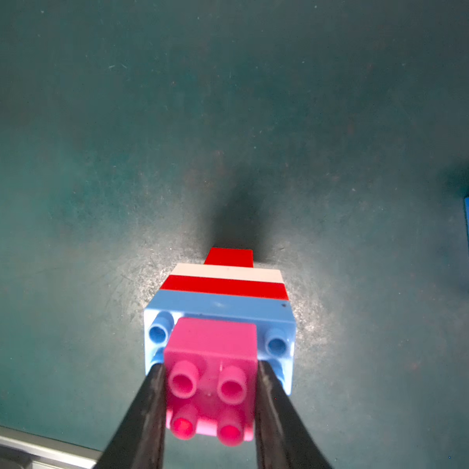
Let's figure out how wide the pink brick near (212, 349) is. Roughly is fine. 3 cm
